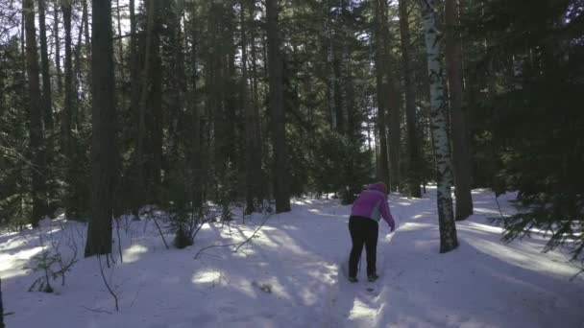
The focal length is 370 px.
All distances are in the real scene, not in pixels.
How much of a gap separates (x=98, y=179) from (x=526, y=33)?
6.32m

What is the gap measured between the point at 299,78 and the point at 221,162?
20.0 ft

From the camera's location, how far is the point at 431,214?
11.4m

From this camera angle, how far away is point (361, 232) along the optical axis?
5.80m

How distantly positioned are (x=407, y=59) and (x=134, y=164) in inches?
545

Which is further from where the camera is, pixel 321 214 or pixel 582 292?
pixel 321 214

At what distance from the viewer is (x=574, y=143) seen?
3248 millimetres

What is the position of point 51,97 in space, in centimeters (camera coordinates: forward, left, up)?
(1611, 1050, 291)

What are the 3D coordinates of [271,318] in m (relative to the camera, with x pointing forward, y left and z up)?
(4.25, 0.24, -1.78)

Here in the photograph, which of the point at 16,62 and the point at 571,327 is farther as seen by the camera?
the point at 16,62

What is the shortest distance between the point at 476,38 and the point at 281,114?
907cm

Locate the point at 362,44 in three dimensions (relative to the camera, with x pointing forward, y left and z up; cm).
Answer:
(1873, -358, 607)

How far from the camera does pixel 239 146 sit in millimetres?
21891

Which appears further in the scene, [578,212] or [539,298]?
[539,298]

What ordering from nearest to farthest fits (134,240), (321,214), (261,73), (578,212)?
(578,212) < (134,240) < (321,214) < (261,73)

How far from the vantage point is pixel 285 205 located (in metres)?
13.1

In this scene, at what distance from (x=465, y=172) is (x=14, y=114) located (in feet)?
49.2

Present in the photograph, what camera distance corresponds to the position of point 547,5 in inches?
137

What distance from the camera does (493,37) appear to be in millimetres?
4078

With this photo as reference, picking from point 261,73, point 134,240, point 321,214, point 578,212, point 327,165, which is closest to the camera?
point 578,212

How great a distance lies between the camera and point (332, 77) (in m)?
20.1

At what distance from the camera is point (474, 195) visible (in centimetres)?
1734

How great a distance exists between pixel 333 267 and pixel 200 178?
401cm
